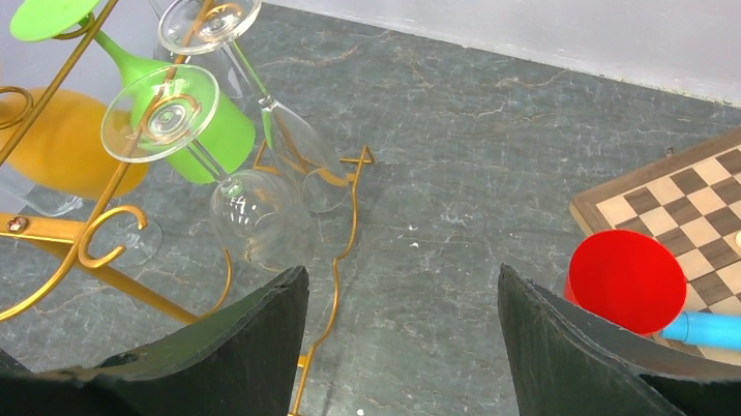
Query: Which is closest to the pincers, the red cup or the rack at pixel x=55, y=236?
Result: The rack
